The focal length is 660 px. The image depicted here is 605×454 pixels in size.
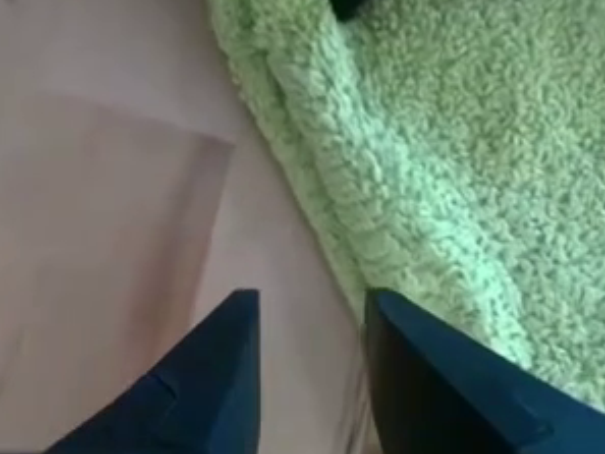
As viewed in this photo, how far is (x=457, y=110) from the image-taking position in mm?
146

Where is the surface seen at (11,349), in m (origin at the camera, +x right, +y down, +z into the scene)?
(-0.058, 0.024, 0.127)

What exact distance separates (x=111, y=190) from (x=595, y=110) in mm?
110

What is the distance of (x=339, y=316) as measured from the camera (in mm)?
147

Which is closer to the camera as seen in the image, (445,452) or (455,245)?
(445,452)

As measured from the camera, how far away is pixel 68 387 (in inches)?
5.11

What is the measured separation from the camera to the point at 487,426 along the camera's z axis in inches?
2.56

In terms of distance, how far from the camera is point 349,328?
148 millimetres

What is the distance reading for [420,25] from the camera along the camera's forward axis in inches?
5.75

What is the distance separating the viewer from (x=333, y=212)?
0.139 m

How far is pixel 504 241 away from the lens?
0.145m

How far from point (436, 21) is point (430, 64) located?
10mm

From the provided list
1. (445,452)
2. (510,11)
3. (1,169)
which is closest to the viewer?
(445,452)

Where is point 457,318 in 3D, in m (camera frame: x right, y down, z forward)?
(0.031, 0.018, 0.137)

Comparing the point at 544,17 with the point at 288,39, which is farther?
the point at 544,17

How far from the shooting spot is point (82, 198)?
0.134m

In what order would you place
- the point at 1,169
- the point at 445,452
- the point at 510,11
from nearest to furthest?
the point at 445,452, the point at 1,169, the point at 510,11

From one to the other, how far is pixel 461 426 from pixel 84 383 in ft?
0.282

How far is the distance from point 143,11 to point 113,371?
0.077 metres

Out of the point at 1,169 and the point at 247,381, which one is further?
the point at 1,169

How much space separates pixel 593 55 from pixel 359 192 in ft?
0.223

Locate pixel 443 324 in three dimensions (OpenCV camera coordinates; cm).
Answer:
(1.9, 1.3, 9.2)

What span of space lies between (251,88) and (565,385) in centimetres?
9.0
